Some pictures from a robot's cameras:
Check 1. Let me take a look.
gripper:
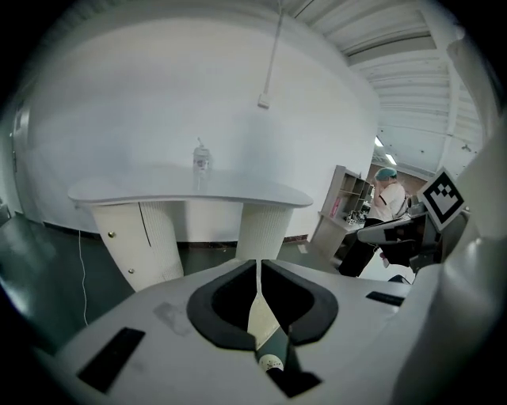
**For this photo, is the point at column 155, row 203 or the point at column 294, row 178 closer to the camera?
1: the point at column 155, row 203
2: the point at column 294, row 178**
1

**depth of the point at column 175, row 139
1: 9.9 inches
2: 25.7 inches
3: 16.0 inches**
2

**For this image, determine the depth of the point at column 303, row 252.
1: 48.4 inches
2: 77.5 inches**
1

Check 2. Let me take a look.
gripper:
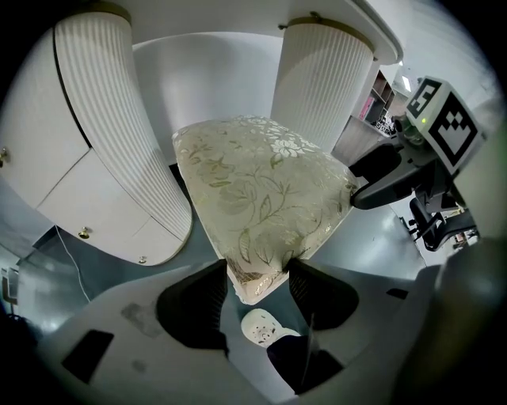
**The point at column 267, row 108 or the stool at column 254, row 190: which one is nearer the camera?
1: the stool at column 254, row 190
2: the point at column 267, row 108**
1

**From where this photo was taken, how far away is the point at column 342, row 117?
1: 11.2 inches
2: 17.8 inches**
1

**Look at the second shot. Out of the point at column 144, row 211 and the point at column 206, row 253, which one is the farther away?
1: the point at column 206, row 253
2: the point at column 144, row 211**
1

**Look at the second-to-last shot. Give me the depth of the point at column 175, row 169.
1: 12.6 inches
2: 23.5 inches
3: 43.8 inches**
2

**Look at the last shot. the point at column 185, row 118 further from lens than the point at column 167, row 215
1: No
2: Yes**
2

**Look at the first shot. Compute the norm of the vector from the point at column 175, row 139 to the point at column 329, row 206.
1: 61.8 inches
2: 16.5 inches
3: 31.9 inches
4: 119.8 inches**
1

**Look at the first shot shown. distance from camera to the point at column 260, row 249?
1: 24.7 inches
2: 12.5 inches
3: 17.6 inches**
1

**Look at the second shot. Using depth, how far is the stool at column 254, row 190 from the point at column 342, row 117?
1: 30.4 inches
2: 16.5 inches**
2

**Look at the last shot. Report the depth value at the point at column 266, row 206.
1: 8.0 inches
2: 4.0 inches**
2

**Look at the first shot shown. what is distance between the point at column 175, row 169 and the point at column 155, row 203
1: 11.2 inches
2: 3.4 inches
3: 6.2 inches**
1

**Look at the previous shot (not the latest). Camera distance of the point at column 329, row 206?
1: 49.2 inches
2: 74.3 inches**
1

